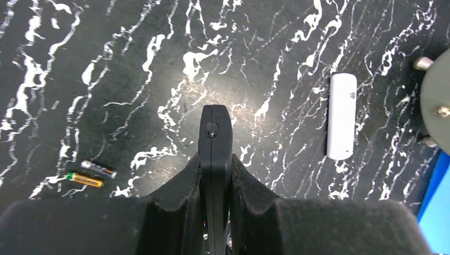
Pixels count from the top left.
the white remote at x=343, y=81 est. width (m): 0.04
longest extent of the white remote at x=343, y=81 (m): 0.14
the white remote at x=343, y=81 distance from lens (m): 0.37
